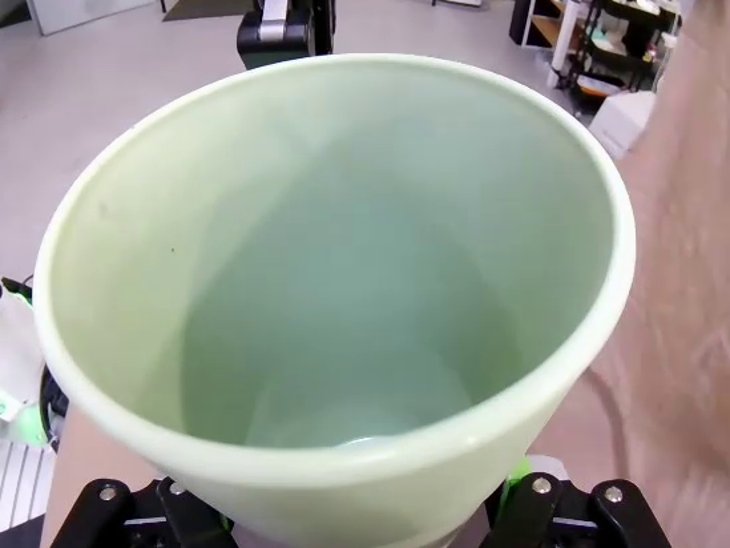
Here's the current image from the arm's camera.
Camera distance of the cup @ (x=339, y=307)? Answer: 0.149 m.
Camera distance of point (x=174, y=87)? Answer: 2.343 m.
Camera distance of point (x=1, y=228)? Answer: 1.718 m.
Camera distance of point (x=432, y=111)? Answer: 0.110 m.
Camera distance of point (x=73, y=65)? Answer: 2.588 m.
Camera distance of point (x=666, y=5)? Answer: 1.843 m.
